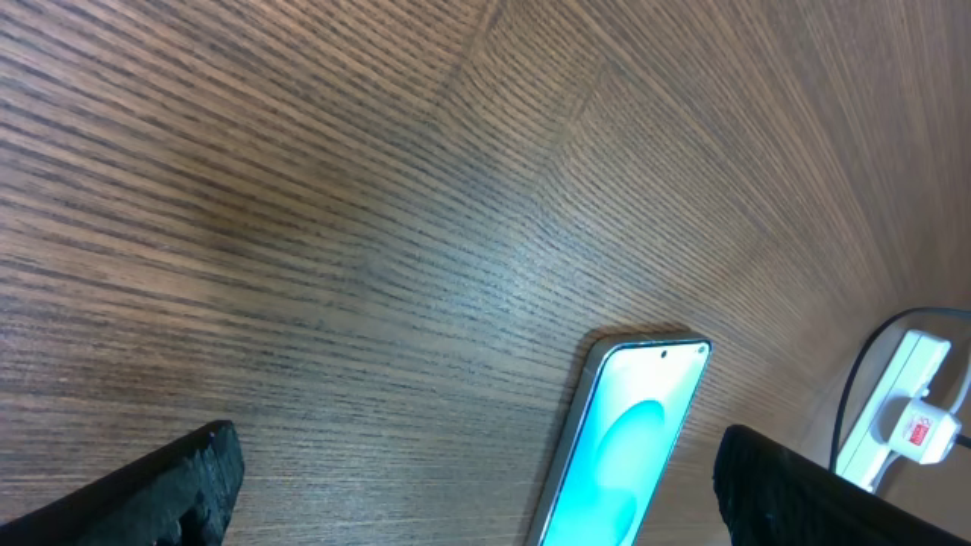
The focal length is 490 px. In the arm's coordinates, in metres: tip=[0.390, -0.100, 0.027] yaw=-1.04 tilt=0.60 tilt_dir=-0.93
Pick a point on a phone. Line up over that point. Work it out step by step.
Phone: at (645, 369)
Going straight down, the gripper lands at: (392, 352)
Gap right in the picture: about 0.095 m
Gap up in the picture: about -0.035 m
Picture right, in the arm's axes = (cos(yaw), sin(yaw)) = (cos(-1.04), sin(-1.04)) = (0.506, -0.862)
Picture up, in the arm's axes = (-sin(yaw), cos(yaw)) = (0.862, 0.506)
Move = gap right * picture right + gap up * picture up = 0.095 * (0.506, -0.862) + (-0.035) * (0.862, 0.506) = (0.018, -0.100) m
Goal = tip + move = (0.390, -0.100) + (0.018, -0.100) = (0.408, -0.200) m
Length of the move = sqrt(0.018^2 + (-0.100)^2) = 0.102 m
Lined up to begin with (within 0.02 m)? 0.102 >= 0.02, so no
